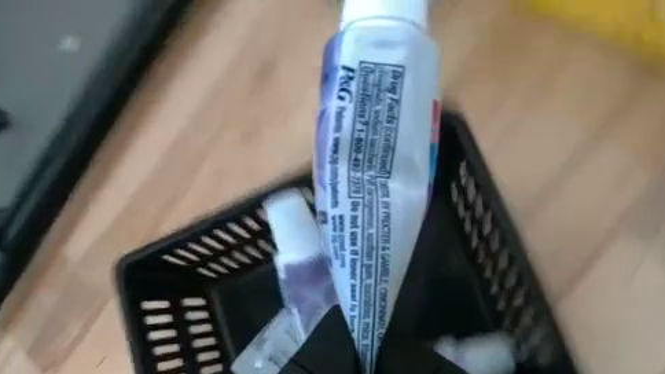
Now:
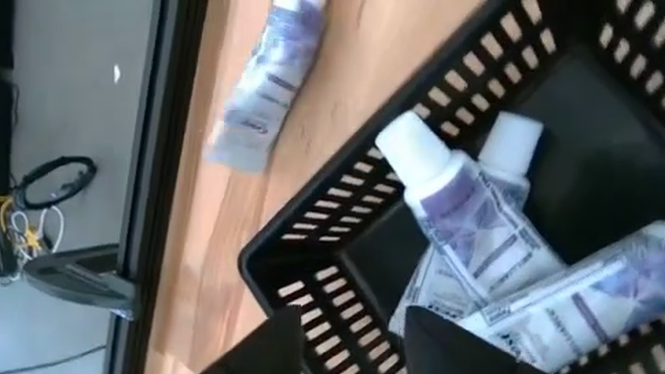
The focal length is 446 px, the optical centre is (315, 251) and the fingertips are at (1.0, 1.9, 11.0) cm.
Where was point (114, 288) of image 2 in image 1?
out of view
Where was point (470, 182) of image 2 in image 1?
[324, 264]
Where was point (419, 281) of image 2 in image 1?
[268, 332]
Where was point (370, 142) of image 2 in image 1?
[258, 202]
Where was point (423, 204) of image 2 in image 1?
[287, 268]
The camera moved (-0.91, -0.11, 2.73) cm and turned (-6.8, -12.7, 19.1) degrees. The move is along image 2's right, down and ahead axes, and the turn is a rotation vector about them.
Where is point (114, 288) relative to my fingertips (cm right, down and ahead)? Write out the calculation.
Match in image 1: out of view, so can't triangulate
Depth by eye ~ 27.9 cm
Right of the camera = (x - centre x) * depth / focal length = (114 - 315) * 27.9 / 446 = -12.6 cm
Down from the camera = (y - centre y) * depth / focal length = (288 - 251) * 27.9 / 446 = 2.3 cm
Offset = (right, down, depth) - fingertips = (-12.6, 2.3, 27.9) - (1.0, 1.9, 11.0) = (-13.6, 0.4, 16.9) cm
Would the fingertips close on that exact spot? no
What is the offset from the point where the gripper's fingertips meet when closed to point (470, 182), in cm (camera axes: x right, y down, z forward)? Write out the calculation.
Match in image 1: (324, 264)
Lens distortion: small
Corrected for the turn = (324, 264) rotated by (6.8, 12.7, -19.1) degrees = (418, 191)
Shift in x = 418 - 470 = -52 px
Pixels from centre = 418 - 315 = 103 px
Depth = (focal length * move right - pixels from centre * move ahead) / shift = (446 * (-0.91) - 103 * 2.73) / (-52) = (-405.86 - 281.19) / (-52) = -687.05 / (-52) = 13.2 cm
Right of the camera = (x - centre x) * depth / focal length = (470 - 315) * 13.2 / 446 = 4.6 cm
Down from the camera = (y - centre y) * depth / focal length = (182 - 251) * 13.2 / 446 = -2.0 cm
Offset = (right, down, depth) - fingertips = (4.6, -2.0, 13.2) - (1.0, 1.9, 11.0) = (3.6, -3.9, 2.2) cm
Would the fingertips close on that exact spot? no
